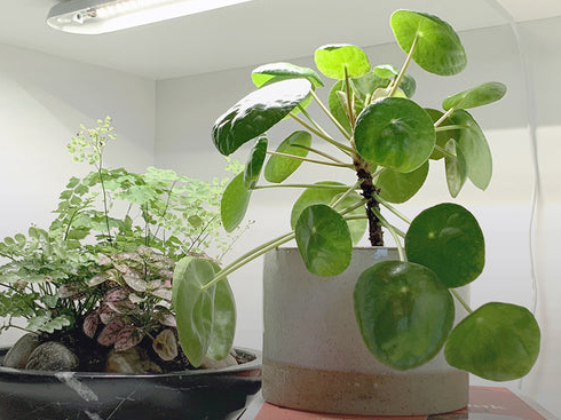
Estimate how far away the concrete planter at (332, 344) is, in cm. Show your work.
Edge pixels: (261, 376), (469, 376)
Physical size: about 20.0 cm
Size in the image = 469 - 261 = 208 px
Focal length: about 670 px
Distance = focal length * physical size / size in the image = 670 * 20.0 / 208 = 64.4 cm
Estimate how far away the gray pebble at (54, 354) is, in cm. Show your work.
Edge pixels: (27, 360), (78, 360)
Physical size: about 6.8 cm
Size in the image = 78 - 27 = 51 px
Distance = focal length * physical size / size in the image = 670 * 6.8 / 51 = 89.3 cm
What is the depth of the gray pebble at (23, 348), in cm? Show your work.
Edge pixels: (32, 333), (10, 367)
Physical size: about 5.8 cm
Size in the image = sqrt((32 - 10)^2 + (367 - 333)^2) = 40 px
Distance = focal length * physical size / size in the image = 670 * 5.8 / 40 = 97.2 cm
